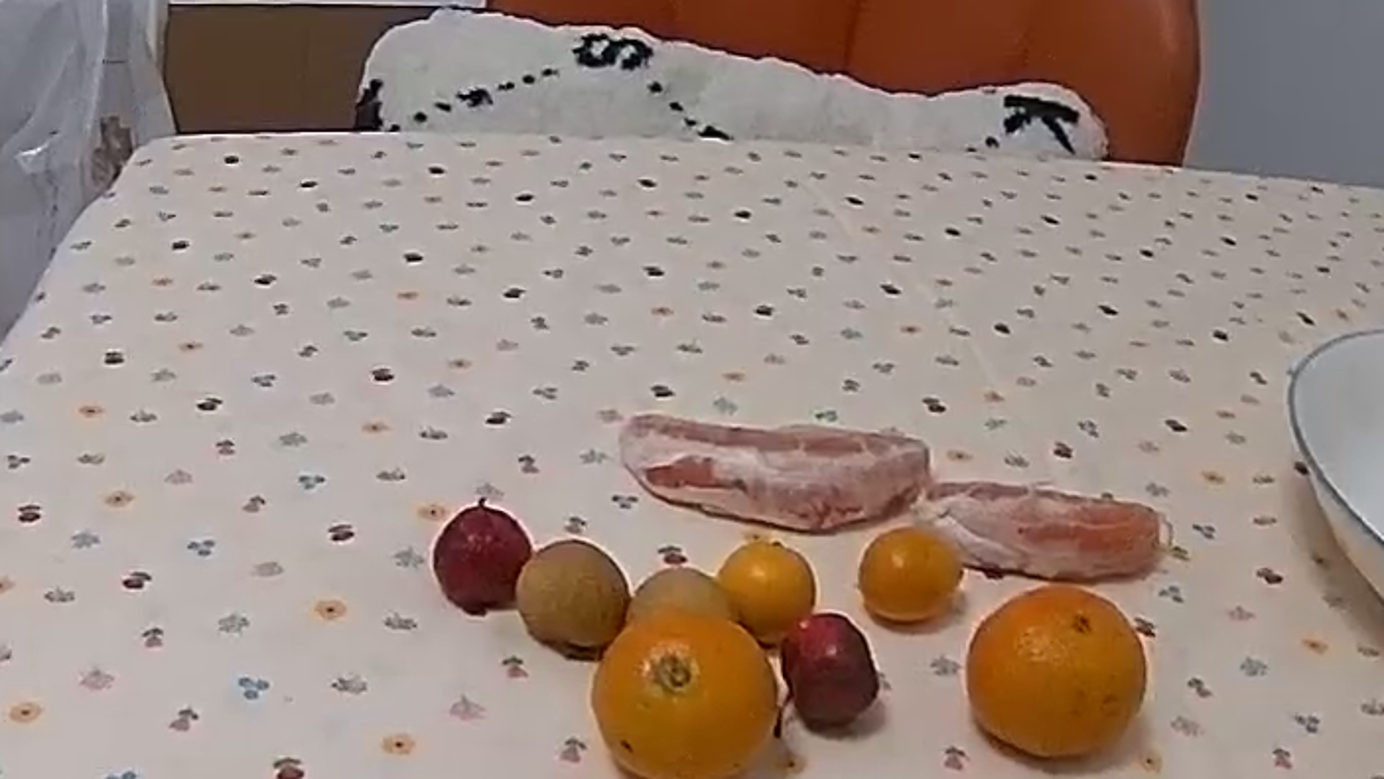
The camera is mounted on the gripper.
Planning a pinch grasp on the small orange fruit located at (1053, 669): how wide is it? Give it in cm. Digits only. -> 4.3
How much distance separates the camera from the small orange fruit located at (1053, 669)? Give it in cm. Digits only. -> 32.4
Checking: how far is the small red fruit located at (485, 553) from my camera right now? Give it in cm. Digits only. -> 35.7
